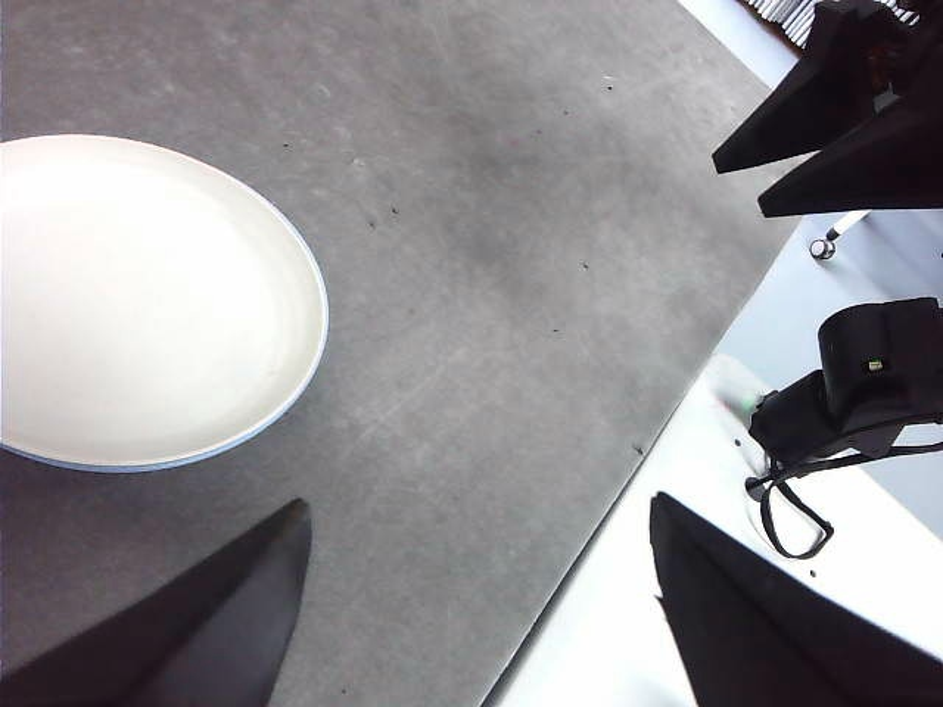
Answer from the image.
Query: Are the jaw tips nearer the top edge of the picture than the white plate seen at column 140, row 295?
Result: no
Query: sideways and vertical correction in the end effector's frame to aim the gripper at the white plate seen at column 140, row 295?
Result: 183 millimeters to the left / 25 millimeters down
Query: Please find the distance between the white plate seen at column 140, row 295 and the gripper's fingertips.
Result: 305 millimeters
